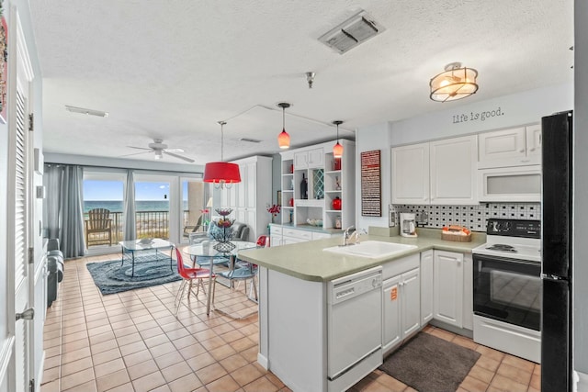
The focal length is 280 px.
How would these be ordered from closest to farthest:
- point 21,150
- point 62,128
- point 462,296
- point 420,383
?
point 21,150 < point 420,383 < point 462,296 < point 62,128

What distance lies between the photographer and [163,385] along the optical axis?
80.5 inches

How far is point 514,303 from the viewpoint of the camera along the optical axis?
7.82ft

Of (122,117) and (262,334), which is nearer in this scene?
(262,334)

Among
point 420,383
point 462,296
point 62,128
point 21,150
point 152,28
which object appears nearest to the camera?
point 21,150

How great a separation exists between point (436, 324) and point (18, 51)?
3.80 metres

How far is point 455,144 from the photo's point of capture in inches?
123

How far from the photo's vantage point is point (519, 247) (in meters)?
2.65

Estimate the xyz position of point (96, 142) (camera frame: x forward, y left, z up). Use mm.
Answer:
(4992, 3565, 960)

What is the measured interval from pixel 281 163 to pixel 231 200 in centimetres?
199

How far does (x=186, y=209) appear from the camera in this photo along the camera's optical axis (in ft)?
26.6

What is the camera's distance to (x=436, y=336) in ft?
9.02

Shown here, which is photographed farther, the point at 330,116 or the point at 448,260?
the point at 330,116

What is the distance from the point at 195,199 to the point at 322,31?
738 cm

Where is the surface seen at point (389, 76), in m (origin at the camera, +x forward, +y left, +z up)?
(2.37, -0.81, 1.02)

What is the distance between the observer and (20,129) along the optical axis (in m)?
1.33

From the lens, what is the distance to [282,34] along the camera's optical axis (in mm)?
1747

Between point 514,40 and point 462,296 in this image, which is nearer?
point 514,40

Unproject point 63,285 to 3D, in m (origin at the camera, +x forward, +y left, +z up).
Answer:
(4.39, 3.65, -1.43)

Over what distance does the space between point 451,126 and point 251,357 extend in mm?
3176

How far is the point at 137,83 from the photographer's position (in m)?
2.46

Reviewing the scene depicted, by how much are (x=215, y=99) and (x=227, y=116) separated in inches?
23.2

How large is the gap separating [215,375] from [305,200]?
340 cm
